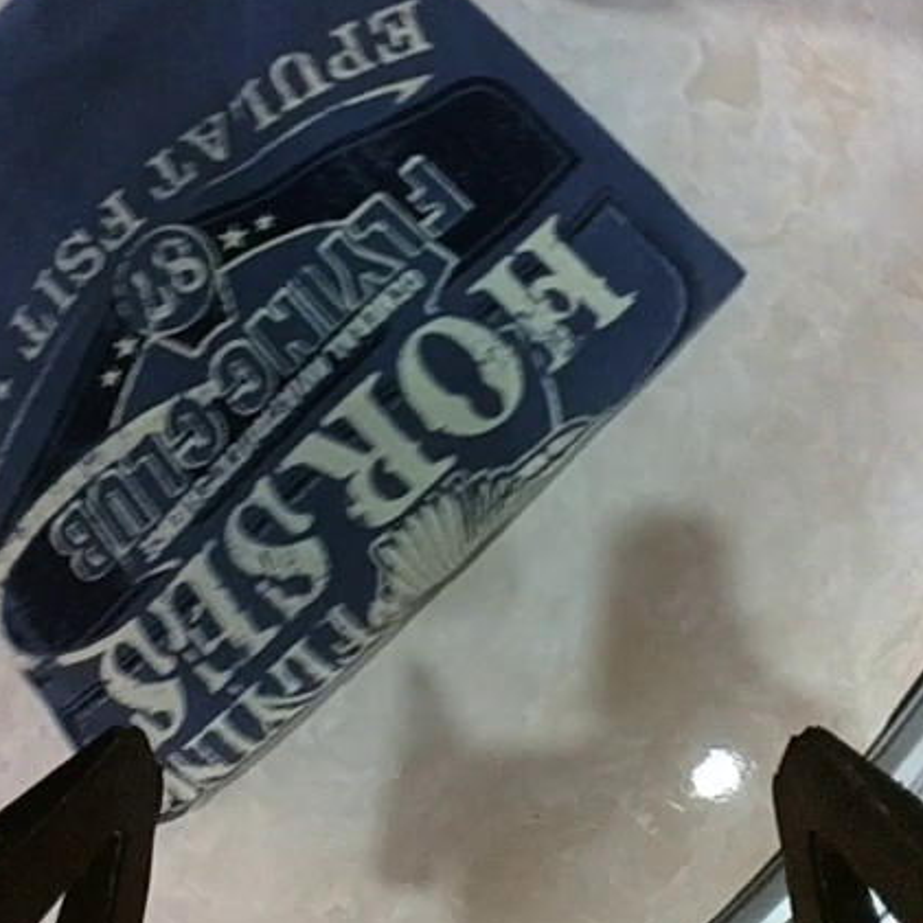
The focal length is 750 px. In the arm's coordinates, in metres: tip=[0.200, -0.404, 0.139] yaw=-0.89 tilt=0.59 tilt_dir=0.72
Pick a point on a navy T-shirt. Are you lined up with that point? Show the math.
Navy T-shirt: at (229, 290)
Spot straight below the gripper: (477, 635)
Error right in the image ≈ -0.083 m
Error up in the image ≈ 0.111 m
Image right, in the arm's axes = (cos(yaw), sin(yaw)) = (cos(-0.89), sin(-0.89)) = (0.629, -0.777)
Image up, in the arm's axes = (-sin(yaw), cos(yaw)) = (0.777, 0.629)
Move = error right × image right + error up × image up = -0.083 × (0.629, -0.777) + 0.111 × (0.777, 0.629) = (0.034, 0.134) m
Target = tip + move = (0.200, -0.404) + (0.034, 0.134) = (0.234, -0.270) m
Distance to move = √(0.034² + 0.134²) = 0.138 m
Lined up (within 0.02 m)? 0.138 ≥ 0.02, so no
